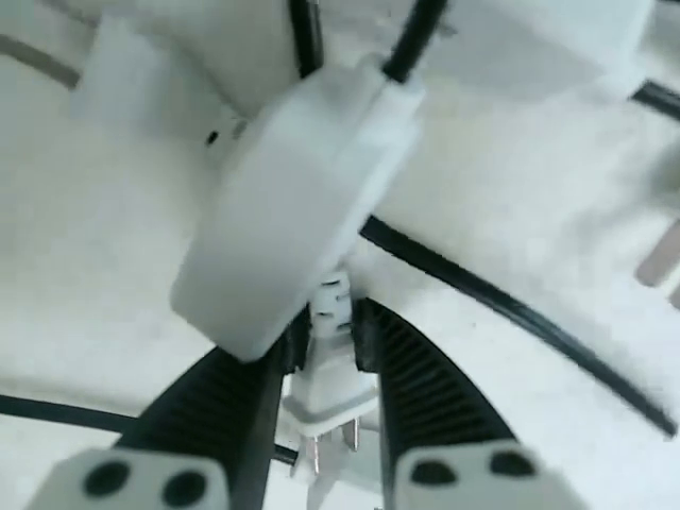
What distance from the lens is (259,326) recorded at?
99mm

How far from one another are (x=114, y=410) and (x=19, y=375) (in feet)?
0.092

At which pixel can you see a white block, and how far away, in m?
(293, 203), 0.086 m

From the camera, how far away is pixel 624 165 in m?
0.100

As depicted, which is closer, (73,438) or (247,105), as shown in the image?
(247,105)

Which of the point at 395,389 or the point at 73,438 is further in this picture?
the point at 73,438

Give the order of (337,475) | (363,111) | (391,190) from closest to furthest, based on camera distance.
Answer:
1. (363,111)
2. (391,190)
3. (337,475)

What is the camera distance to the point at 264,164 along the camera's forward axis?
0.277 feet

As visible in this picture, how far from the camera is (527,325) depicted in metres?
0.120

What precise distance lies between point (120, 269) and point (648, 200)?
4.76 inches

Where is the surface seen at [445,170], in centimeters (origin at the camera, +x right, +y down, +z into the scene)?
(2.4, -1.6, 10.2)

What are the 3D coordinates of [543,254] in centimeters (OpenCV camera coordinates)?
(4.8, 0.1, 11.1)

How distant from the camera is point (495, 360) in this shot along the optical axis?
0.413 feet

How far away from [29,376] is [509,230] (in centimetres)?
13.6

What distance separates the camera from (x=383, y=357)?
105 mm

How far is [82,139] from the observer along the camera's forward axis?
0.341ft

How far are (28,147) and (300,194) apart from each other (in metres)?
0.065

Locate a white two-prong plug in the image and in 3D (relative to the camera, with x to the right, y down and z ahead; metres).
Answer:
[328,392], at (-0.001, 0.038, 0.126)

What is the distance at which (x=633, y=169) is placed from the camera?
0.100 metres
